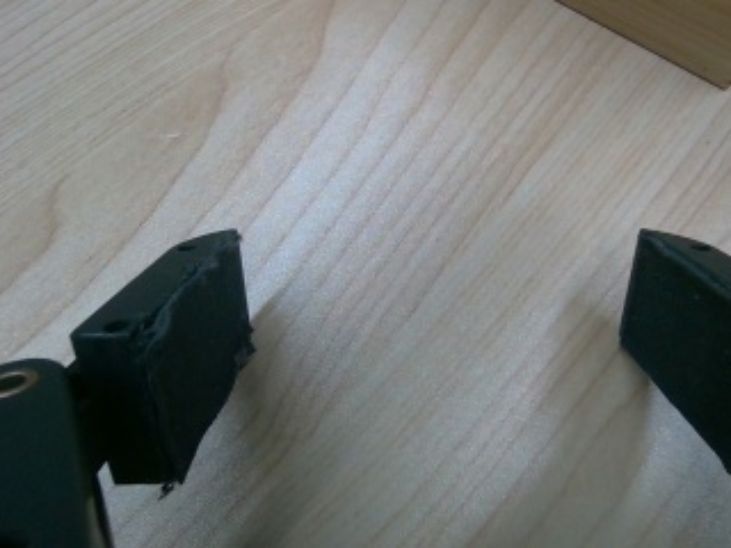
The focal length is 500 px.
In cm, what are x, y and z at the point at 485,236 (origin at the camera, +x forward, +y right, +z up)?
(10.9, 2.7, 0.8)

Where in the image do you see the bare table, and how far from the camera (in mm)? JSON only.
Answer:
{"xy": [398, 149], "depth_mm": 120}

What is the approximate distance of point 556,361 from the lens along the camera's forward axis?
96 mm

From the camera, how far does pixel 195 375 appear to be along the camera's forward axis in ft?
0.24

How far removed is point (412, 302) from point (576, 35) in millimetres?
93

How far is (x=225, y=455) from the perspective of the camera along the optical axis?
9.3 cm

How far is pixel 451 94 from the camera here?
0.416 feet

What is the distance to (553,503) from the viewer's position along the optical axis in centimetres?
8.6

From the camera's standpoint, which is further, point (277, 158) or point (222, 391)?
point (277, 158)

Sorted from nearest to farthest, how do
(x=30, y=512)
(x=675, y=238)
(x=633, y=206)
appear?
(x=30, y=512) → (x=675, y=238) → (x=633, y=206)

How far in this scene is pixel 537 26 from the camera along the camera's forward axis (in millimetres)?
136

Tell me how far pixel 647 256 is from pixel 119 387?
81mm

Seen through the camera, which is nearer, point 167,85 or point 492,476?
point 492,476

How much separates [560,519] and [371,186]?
7.8 centimetres

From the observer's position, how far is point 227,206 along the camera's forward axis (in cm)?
11.6

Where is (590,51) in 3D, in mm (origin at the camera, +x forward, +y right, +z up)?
(131, 62, 61)

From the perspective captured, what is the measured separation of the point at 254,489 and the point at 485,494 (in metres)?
0.04

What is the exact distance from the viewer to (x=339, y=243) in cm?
11.0
